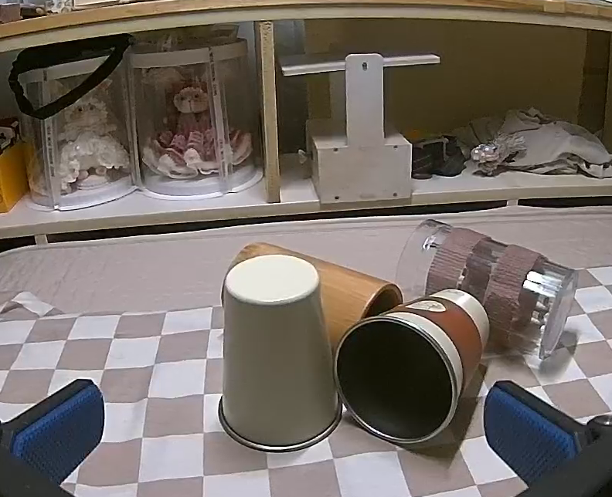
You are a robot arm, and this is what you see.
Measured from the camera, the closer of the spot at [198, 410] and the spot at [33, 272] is the spot at [198, 410].
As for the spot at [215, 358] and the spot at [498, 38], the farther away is the spot at [498, 38].
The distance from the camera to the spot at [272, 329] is 12.8 inches.
